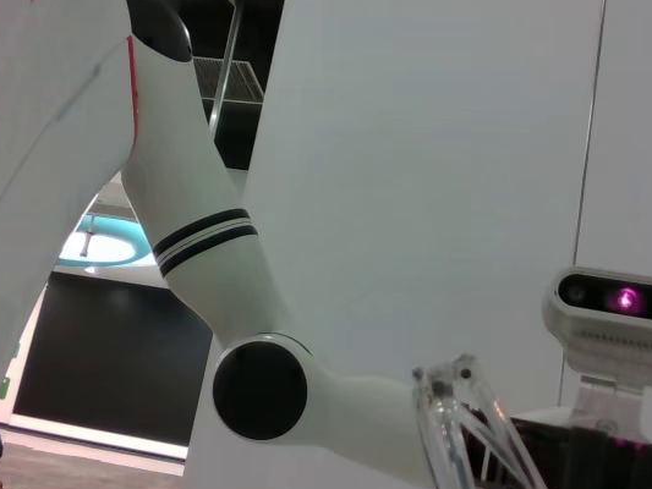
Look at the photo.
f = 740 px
Query: Between pixel [497, 355] and pixel [190, 369], how far is it, in mm?
Result: 4191 mm
Query: How much extra distance from the camera does pixel [595, 248] have compared with pixel [288, 377], in mm?
Result: 389 mm
Query: Find the distance between pixel [190, 369] and the camera. Answer in mm.
Result: 4801 mm
